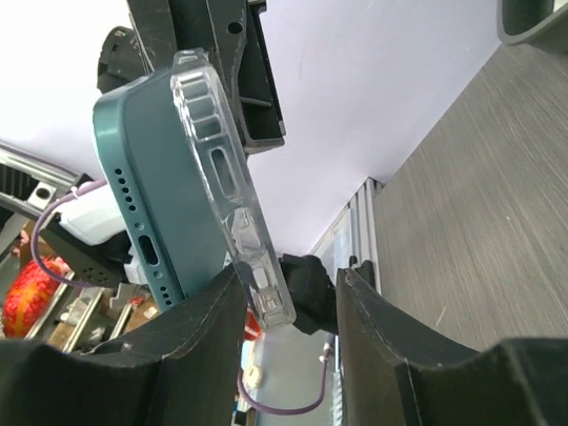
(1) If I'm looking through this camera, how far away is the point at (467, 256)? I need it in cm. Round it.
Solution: 44 centimetres
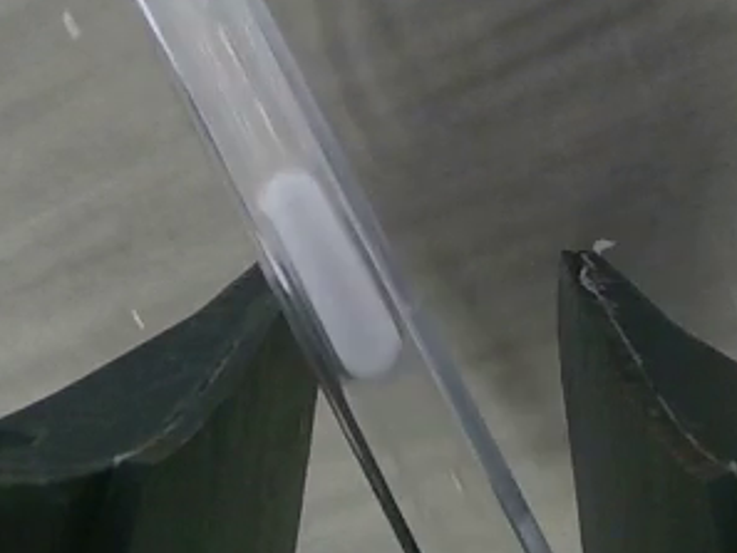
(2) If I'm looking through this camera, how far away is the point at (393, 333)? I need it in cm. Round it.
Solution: 11 centimetres
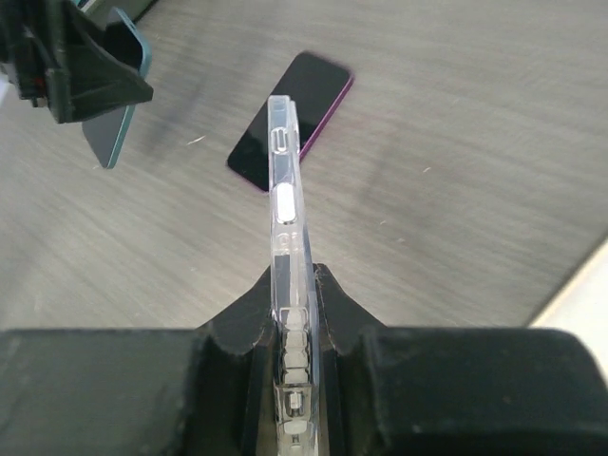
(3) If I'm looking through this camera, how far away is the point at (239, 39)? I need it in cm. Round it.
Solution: 43 centimetres
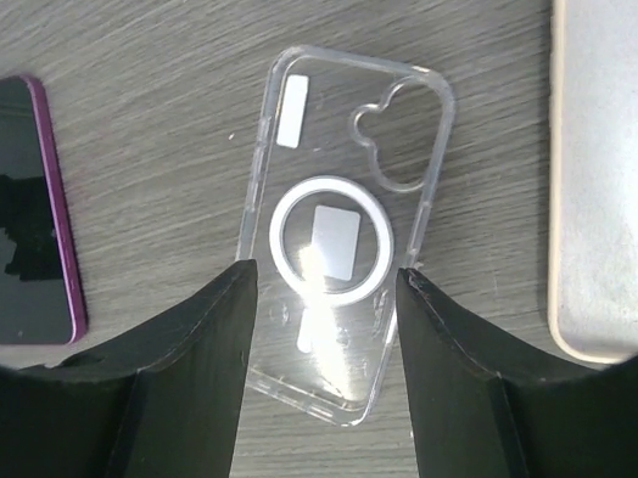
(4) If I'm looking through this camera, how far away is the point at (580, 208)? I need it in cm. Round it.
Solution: 16 centimetres
